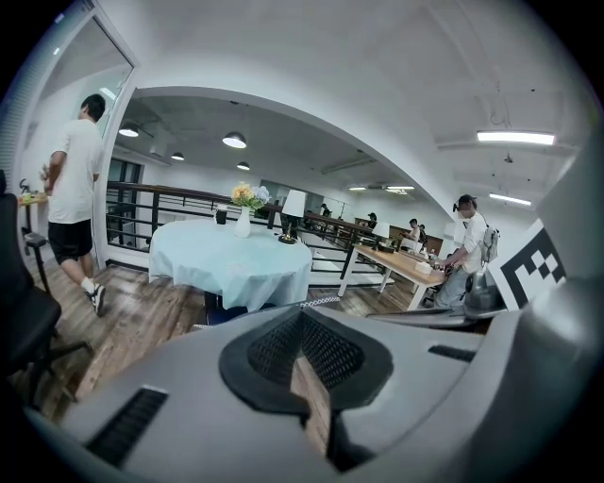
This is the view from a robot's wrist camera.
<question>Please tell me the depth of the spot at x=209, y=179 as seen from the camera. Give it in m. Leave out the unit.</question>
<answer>4.755</answer>
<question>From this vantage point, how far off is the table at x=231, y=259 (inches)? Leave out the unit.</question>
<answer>21.5</answer>
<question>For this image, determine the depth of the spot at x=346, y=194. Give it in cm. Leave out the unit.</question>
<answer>625.7</answer>
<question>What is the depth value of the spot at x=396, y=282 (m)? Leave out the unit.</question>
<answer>2.845</answer>
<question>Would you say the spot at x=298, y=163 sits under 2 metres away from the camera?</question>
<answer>No</answer>
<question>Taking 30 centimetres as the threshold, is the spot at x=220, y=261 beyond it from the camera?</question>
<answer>Yes</answer>
